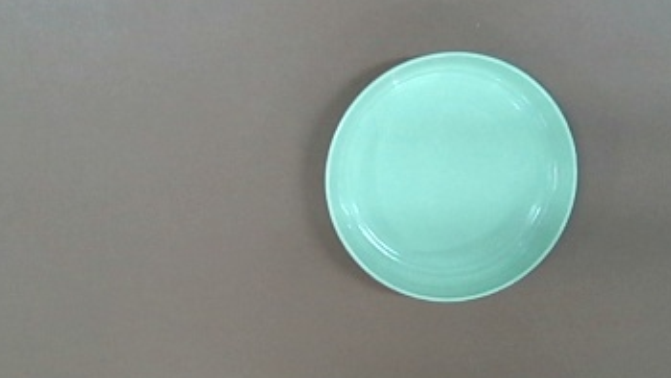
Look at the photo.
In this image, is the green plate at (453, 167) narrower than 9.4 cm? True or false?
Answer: false
